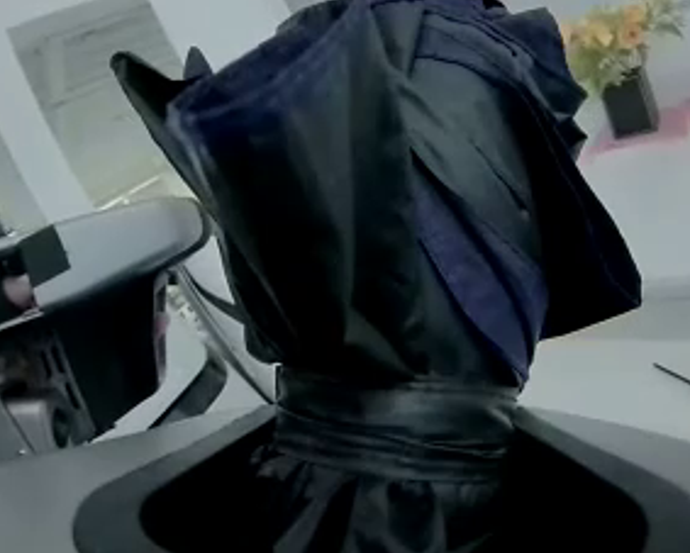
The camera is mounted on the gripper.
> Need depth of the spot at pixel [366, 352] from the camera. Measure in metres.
0.084 m
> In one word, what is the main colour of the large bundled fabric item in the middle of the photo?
Black
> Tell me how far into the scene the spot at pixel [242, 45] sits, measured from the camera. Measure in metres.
1.313 m
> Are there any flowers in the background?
Yes, there are flowers in a pot at the upper right.
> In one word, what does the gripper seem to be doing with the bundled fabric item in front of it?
Grasping
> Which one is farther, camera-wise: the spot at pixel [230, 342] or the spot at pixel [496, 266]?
The spot at pixel [230, 342]
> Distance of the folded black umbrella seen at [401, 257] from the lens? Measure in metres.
0.083 m
